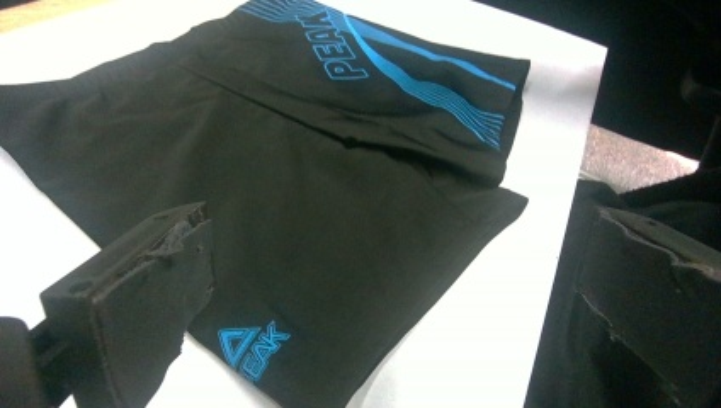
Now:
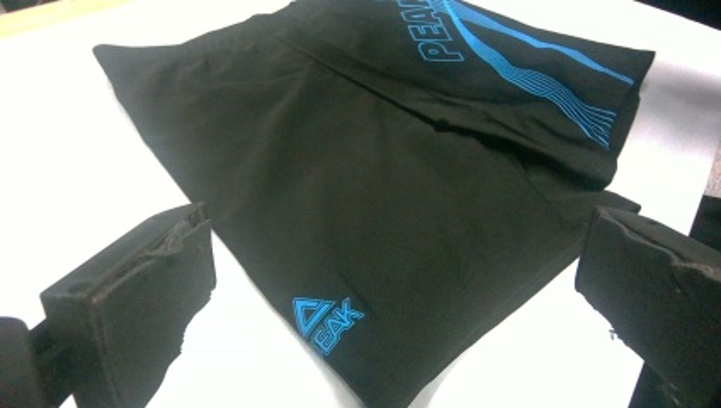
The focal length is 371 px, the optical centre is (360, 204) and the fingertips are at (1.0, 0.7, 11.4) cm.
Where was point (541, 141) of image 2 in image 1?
[442, 149]
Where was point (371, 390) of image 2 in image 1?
[303, 406]
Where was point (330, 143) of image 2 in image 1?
[244, 170]
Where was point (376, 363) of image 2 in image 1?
[305, 379]
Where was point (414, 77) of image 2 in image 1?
[321, 96]
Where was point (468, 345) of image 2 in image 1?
[390, 349]
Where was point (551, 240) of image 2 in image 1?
[457, 239]
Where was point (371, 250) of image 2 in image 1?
[292, 271]
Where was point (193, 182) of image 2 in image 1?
[98, 225]
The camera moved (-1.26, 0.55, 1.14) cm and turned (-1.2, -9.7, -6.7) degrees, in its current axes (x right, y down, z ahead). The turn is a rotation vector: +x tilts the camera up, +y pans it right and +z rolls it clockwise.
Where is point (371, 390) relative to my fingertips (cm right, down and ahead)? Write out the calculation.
In image 1: (303, 406)
Lens distortion: small
With the camera's turn undone = (303, 406) rotated by (1.2, 9.7, 6.7) degrees = (344, 389)
Disparity in x = 344 − 371 = -27 px
Pixels from centre = 344 − 360 = -16 px
Depth = (focal length × move right − pixels from centre × move ahead) / disparity = (371 × (-1.26) − (-16) × 1.14) / (-27) = (-467.46 − (-18.24)) / (-27) = -449.22 / (-27) = 16.6 cm
Right of the camera = (x − centre x) × depth / focal length = (371 − 360) × 16.6 / 371 = 0.5 cm
Down from the camera = (y − centre y) × depth / focal length = (390 − 204) × 16.6 / 371 = 8.3 cm
From the fingertips = (right, down, depth) − fingertips = (0.5, 8.3, 16.6) − (1.0, 0.7, 11.4) = (-0.5, 7.6, 5.2) cm
Between the fingers? no
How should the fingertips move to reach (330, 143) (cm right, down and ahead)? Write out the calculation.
In image 1: (244, 170)
Lens distortion: small, but there's too little parallax to triangulate reliably
Depth ≈ 25.3 cm
Right of the camera = (x − centre x) × depth / focal length = (330 − 360) × 25.3 / 371 = -2.0 cm
Down from the camera = (y − centre y) × depth / focal length = (143 − 204) × 25.3 / 371 = -4.2 cm
From the fingertips = (right, down, depth) − fingertips = (-2.0, -4.2, 25.3) − (1.0, 0.7, 11.4) = (-3.0, -4.9, 13.9) cm
Between the fingers? no
